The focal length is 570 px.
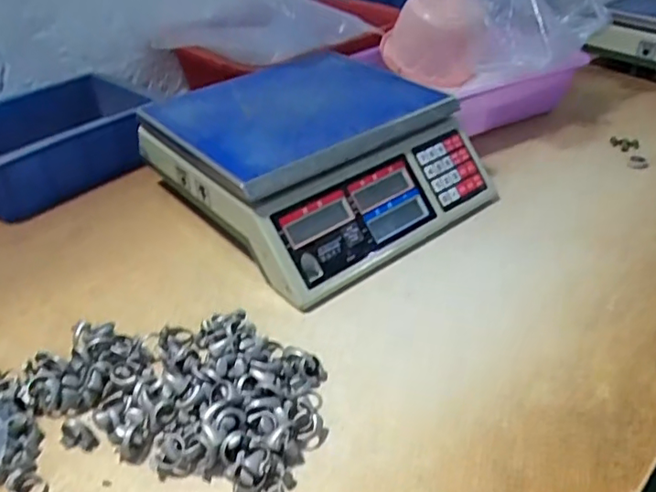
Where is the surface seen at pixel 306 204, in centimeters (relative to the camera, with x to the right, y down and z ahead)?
(-2.0, -3.9, 53.0)

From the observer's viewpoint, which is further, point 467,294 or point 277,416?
point 467,294

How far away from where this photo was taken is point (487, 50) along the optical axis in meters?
0.724

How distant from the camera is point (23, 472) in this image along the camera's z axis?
1.241 feet

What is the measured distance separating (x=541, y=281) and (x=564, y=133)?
13.19 inches

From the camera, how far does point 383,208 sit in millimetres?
573

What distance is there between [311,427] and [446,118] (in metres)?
0.379

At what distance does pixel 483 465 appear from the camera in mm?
384

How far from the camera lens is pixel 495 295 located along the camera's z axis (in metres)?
0.540

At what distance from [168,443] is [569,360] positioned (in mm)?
317

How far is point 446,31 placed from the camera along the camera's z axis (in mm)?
762

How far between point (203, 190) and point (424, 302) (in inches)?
9.55

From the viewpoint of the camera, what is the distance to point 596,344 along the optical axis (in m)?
0.478

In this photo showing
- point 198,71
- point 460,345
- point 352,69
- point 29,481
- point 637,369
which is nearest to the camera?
point 29,481

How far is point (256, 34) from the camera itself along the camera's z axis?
2.503ft

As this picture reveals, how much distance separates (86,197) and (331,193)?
30.3 cm

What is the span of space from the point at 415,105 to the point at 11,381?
1.523ft

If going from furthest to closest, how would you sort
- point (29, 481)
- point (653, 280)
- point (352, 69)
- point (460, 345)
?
1. point (352, 69)
2. point (653, 280)
3. point (460, 345)
4. point (29, 481)

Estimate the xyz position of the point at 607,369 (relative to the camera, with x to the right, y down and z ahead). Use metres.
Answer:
(0.220, 0.097, 0.447)

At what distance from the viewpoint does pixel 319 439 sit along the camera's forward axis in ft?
1.316

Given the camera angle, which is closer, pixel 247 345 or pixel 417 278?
pixel 247 345

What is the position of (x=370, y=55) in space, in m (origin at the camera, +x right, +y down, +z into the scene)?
(0.058, -0.265, 0.790)

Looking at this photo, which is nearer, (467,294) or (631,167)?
(467,294)
